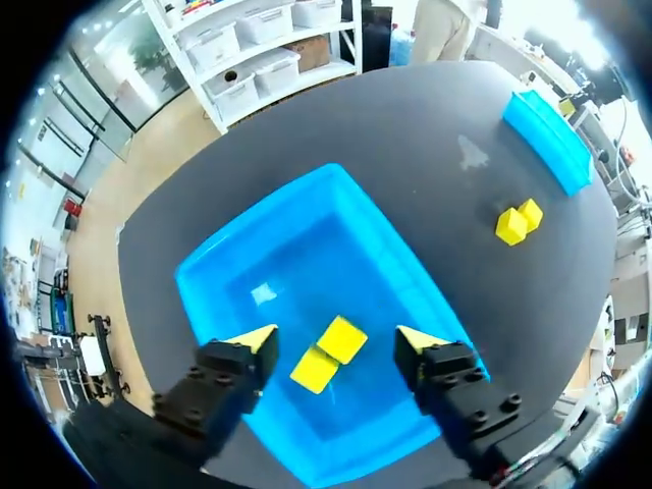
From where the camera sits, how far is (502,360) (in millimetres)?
169

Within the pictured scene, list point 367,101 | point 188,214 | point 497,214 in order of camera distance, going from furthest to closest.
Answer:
point 367,101 → point 188,214 → point 497,214

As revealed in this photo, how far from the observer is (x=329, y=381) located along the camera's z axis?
179 millimetres

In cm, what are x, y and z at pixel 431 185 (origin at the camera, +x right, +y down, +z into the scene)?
(11.5, -7.6, 23.3)

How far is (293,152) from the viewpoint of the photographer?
0.845 ft

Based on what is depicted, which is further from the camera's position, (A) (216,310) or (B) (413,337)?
(A) (216,310)

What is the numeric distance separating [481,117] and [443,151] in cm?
16.1

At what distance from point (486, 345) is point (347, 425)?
171 millimetres

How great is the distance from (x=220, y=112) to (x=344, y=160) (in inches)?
53.20

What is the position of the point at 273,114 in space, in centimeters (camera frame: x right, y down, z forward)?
(-10.0, -21.6, 28.5)

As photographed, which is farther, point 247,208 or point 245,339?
point 247,208

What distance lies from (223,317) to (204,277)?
0.143 feet

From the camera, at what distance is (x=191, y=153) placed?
1230mm

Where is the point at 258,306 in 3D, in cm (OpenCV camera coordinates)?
(-7.8, 5.8, 20.2)

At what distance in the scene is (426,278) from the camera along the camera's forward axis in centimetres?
14.1

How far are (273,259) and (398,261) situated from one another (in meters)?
0.126

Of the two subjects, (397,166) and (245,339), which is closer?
(245,339)

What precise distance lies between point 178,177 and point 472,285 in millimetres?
438

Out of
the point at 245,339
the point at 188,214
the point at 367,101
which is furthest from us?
the point at 367,101

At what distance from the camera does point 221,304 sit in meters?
0.196

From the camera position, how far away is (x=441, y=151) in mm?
247

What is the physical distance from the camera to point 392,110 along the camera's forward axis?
0.274 m

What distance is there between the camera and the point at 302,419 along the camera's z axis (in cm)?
16.6
